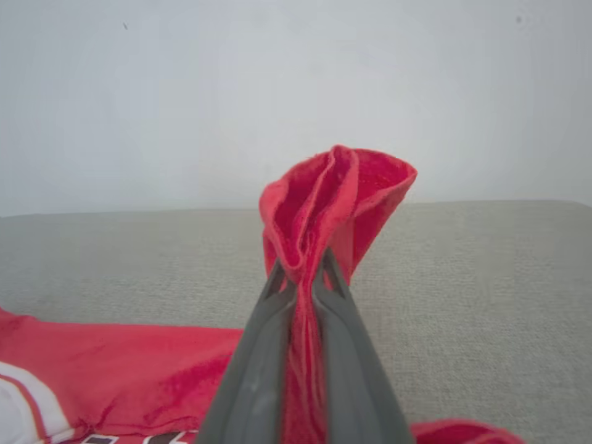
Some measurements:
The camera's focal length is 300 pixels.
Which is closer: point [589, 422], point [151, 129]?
Point [589, 422].
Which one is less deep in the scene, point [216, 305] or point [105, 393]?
Point [105, 393].
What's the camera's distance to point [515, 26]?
About 15.8 in.
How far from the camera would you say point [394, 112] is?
About 19.1 in.
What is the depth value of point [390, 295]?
About 9.7 in.
